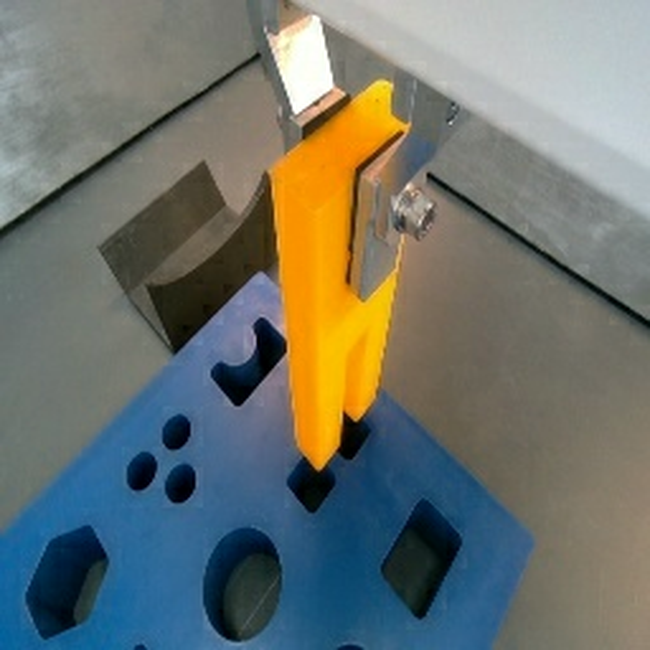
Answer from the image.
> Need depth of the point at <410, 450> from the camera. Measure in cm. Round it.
about 24 cm
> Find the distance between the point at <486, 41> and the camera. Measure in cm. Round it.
about 7 cm
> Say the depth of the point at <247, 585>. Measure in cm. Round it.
about 26 cm
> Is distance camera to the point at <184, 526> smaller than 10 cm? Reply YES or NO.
NO
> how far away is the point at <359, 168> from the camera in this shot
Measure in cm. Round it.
about 12 cm
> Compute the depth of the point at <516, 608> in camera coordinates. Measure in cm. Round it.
about 25 cm
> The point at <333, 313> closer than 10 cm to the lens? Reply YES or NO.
NO
